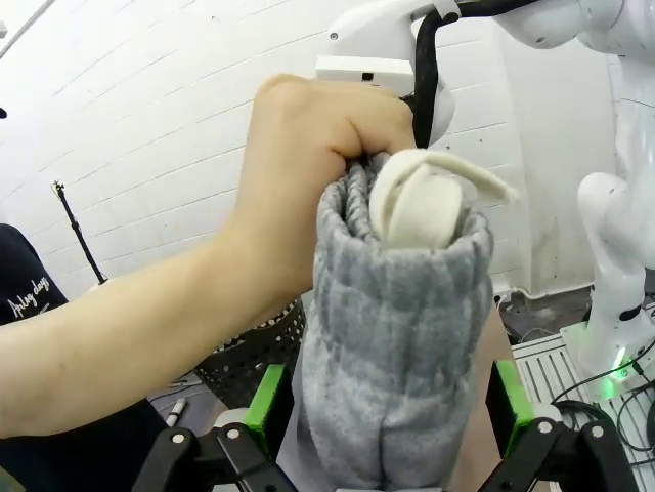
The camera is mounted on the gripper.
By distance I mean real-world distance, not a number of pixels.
the point at (x=581, y=130) to the point at (x=183, y=75) dist = 2.03 m
camera depth of the point at (x=183, y=75) = 1.65 m
the point at (x=222, y=79) camera range = 1.64 m
